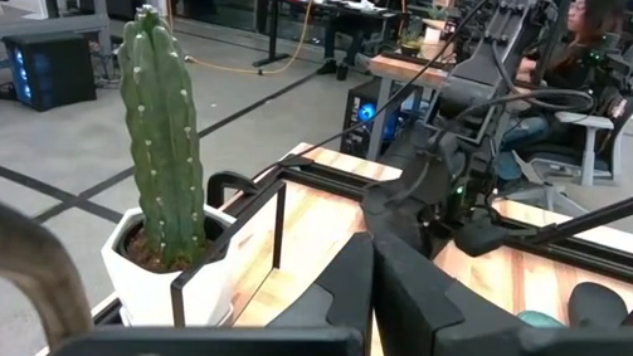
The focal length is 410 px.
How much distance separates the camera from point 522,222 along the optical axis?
807mm

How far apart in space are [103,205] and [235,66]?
3213 mm

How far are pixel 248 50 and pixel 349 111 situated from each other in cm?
313.6

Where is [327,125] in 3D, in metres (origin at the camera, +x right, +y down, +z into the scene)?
(0.108, -0.481, 3.713)

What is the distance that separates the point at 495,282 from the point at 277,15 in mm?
5442

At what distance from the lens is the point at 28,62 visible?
3.098 metres

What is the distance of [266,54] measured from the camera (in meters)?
5.602

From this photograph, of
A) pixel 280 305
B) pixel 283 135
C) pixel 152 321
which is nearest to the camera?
pixel 152 321

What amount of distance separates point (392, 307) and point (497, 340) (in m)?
0.041

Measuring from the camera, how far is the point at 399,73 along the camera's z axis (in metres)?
2.121

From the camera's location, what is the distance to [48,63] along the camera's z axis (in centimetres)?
321.4

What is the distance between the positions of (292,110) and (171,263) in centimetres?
357.7

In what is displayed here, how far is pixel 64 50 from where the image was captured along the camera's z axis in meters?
3.276

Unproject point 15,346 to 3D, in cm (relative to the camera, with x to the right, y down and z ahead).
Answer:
(-105.5, 59.3, 147.3)

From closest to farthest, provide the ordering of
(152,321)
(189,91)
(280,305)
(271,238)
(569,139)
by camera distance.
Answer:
(189,91)
(152,321)
(280,305)
(271,238)
(569,139)

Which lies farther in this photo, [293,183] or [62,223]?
[62,223]

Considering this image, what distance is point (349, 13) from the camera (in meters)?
4.837

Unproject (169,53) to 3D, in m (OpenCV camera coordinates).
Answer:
(-0.129, -0.109, 0.364)

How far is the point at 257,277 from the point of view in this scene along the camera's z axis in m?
0.618

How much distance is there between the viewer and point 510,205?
0.882m

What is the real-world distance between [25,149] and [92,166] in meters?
0.498

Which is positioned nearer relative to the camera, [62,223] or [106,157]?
[62,223]
